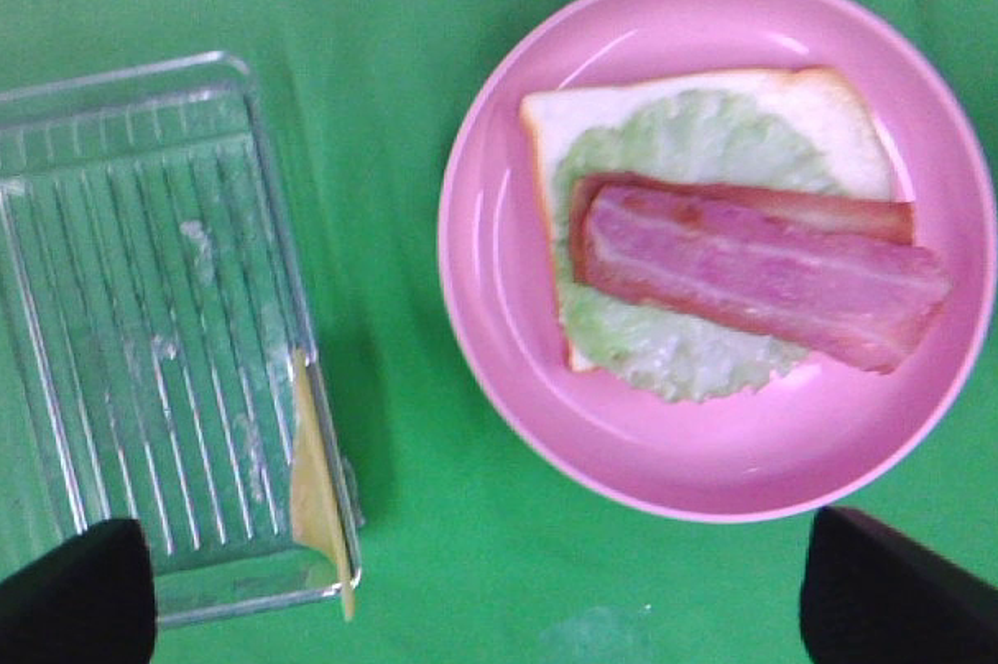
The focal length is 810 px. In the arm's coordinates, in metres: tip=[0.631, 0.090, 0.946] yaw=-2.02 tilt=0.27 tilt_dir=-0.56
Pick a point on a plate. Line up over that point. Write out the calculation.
Plate: pixel (785, 449)
Where the gripper would land: (450, 383)
Gap right in the picture ≈ 0.134 m
Gap up in the picture ≈ -0.023 m
Picture right, in the arm's axes = (cos(yaw), sin(yaw)) = (cos(-2.02), sin(-2.02)) = (-0.434, -0.901)
Picture up, in the arm's axes = (-sin(yaw), cos(yaw)) = (0.901, -0.434)
Move = gap right × picture right + gap up × picture up = 0.134 × (-0.434, -0.901) + (-0.023) × (0.901, -0.434) = (-0.079, -0.111) m
Target = tip + move = (0.631, 0.090) + (-0.079, -0.111) = (0.552, -0.021) m
Length of the move = √((-0.079)² + (-0.111)²) = 0.136 m
Lined up already (within 0.02 m)? 0.136 ≥ 0.02, so no
